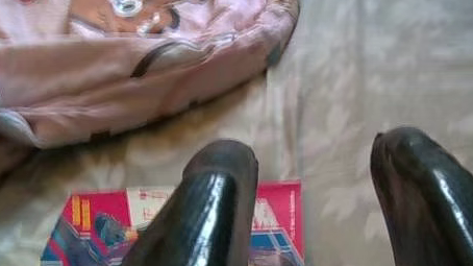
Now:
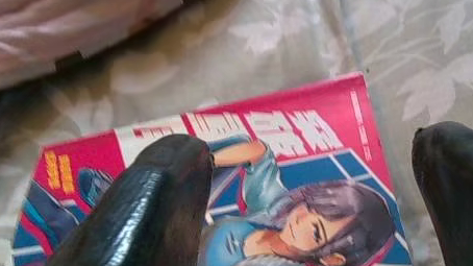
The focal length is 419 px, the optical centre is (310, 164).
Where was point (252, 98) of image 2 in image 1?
hidden
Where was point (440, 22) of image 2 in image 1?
[358, 155]
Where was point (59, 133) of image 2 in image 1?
[83, 184]
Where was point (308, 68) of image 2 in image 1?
[267, 170]
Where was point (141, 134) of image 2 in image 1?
[145, 195]
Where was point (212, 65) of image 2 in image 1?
hidden
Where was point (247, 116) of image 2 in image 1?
hidden
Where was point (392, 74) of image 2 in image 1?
[320, 185]
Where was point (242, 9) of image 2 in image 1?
[229, 119]
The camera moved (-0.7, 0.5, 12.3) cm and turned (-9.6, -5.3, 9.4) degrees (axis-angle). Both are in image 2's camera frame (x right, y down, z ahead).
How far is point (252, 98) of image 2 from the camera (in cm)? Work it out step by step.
Match in image 1: hidden, so can't triangulate
Depth ≈ 24.2 cm
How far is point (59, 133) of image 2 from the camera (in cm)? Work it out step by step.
Match in image 1: (83, 184)
Lens distortion: small
Without the rotation = (83, 184) rotated by (9.6, 5.3, -9.4) degrees = (131, 147)
Shift in x = 131 - 59 = 72 px
Pixels from centre = 131 - 310 = -179 px
Depth = (focal length · move right - pixels from centre · move ahead) / shift = (419 · (-0.7) - (-179) · 12.3) / 72 = (-293.3 - (-2201.7)) / 72 = 1908.4 / 72 = 26.5 cm
